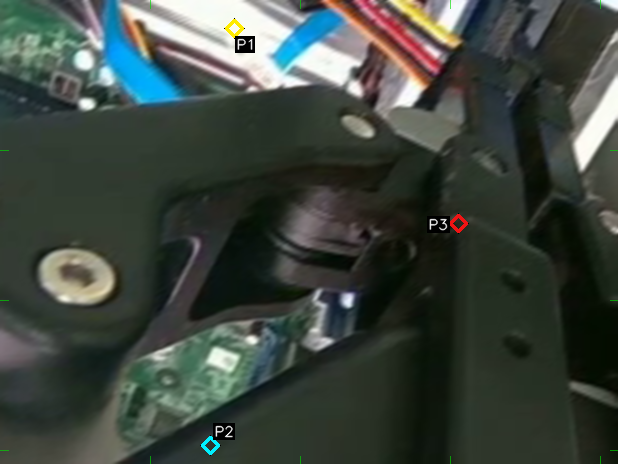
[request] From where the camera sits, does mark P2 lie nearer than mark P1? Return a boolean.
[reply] True
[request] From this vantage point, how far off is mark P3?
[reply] Measured from the camera, mark P3 is 101 mm away.
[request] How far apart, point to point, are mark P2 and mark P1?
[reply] The Euclidean distance from mark P2 to mark P1 measures 286 mm.
